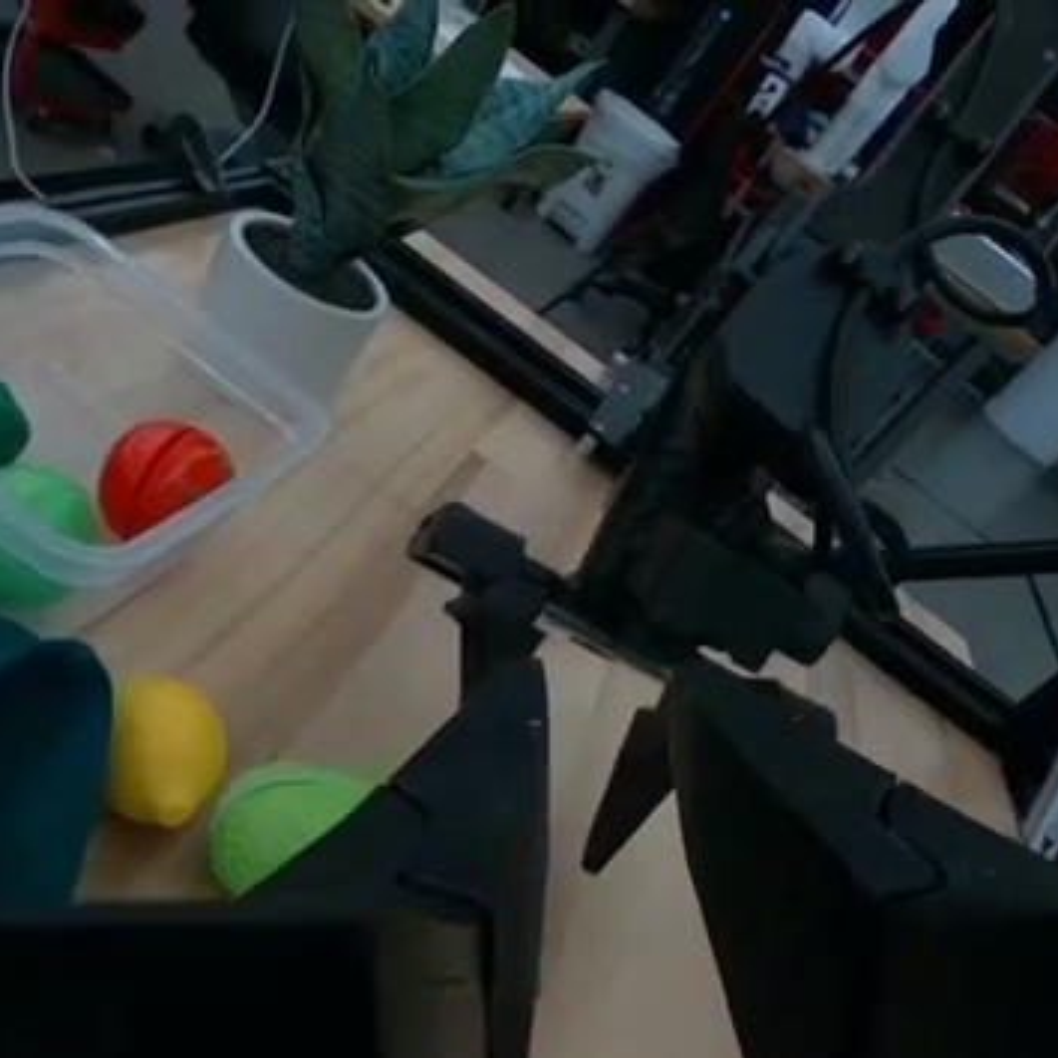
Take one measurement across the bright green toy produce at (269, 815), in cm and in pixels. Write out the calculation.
Physical span ≈ 4.4 cm
Edge pixels: (213, 857), (328, 771)
Span in pixels = √((328 − 213)² + (857 − 771)²) = 144 px
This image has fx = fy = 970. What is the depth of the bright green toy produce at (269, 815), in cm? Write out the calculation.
Distance = focal length × physical span ÷ span in pixels = 970 × 4.4 ÷ 144 = 29.6 cm
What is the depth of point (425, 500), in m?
0.569
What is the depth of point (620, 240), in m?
3.838
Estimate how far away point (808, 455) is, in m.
0.309
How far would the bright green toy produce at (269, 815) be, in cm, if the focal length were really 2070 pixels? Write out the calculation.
Distance = focal length × physical span ÷ span in pixels = 2070 × 4.4 ÷ 144 = 63.2 cm
